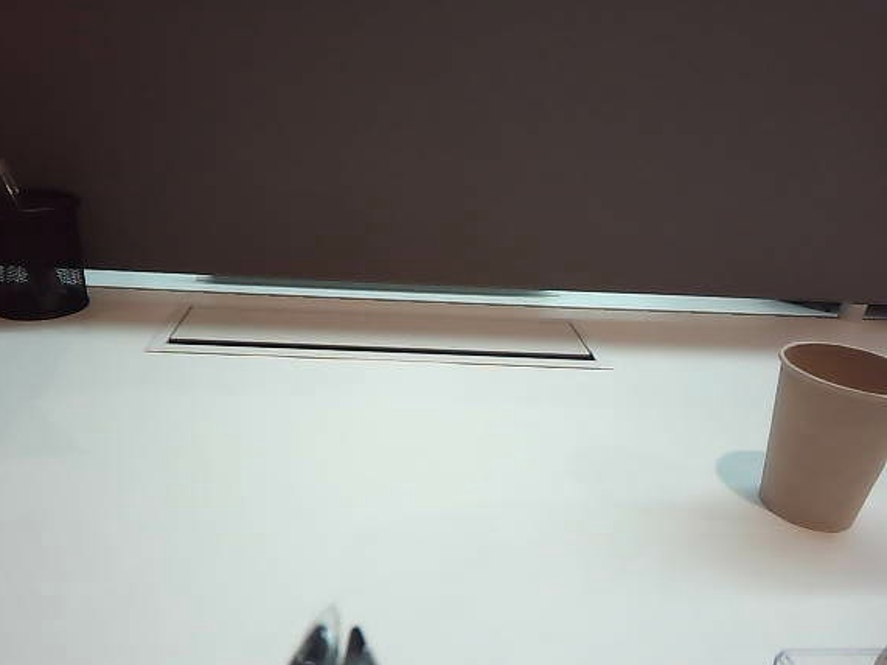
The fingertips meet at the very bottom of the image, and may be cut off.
Am I, at my fingertips, closer than 8 inches to the cup near (827,449)?
[A] No
[B] Yes
A
